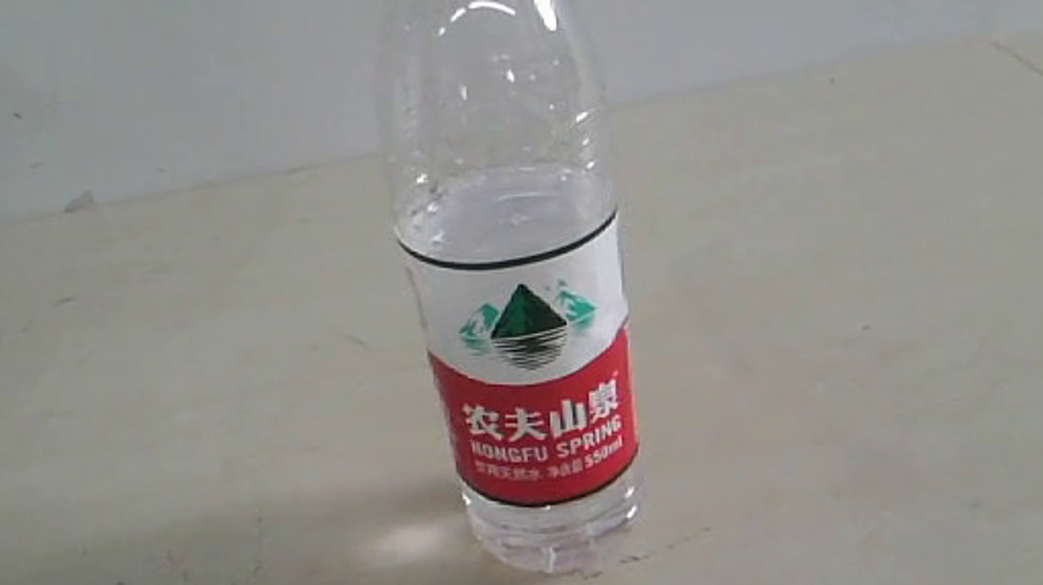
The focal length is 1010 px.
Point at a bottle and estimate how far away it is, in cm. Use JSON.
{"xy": [491, 97], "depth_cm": 24.6}
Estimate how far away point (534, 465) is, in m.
0.302
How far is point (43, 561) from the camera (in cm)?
39.5
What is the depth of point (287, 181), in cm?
64.7
